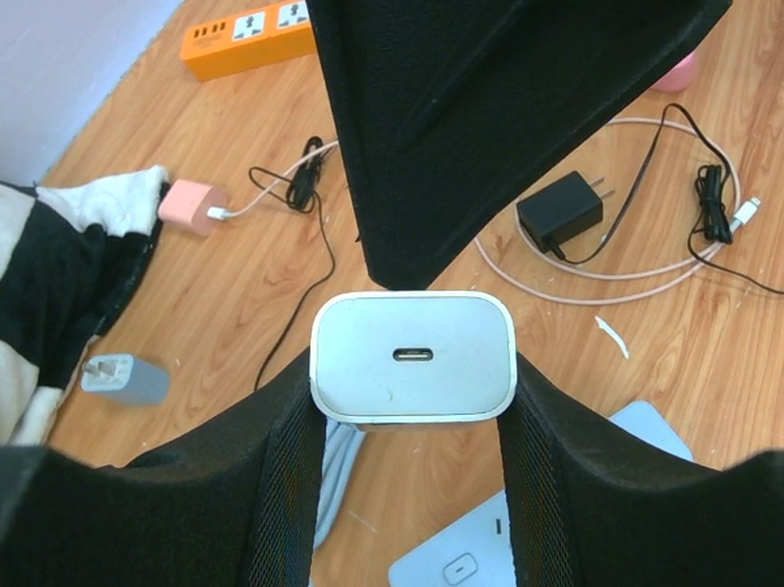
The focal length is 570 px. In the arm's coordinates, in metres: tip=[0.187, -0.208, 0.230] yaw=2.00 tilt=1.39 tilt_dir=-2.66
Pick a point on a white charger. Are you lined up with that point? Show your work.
White charger: at (411, 358)
Where the gripper would land if it went straight down: (417, 349)
Error right in the picture ≈ 0.009 m
Error up in the picture ≈ -0.015 m
Picture right, in the arm's axes = (cos(yaw), sin(yaw)) = (cos(2.00), sin(2.00)) = (-0.416, 0.909)
Picture up, in the arm's axes = (-sin(yaw), cos(yaw)) = (-0.909, -0.416)
Move = error right · picture right + error up · picture up = 0.009 · (-0.416, 0.909) + (-0.015) · (-0.909, -0.416) = (0.010, 0.014) m
Goal = tip + move = (0.187, -0.208) + (0.010, 0.014) = (0.197, -0.194) m
Length of the move = √(0.010² + 0.014²) = 0.017 m
Lined up (within 0.02 m)? 0.017 < 0.02, so yes
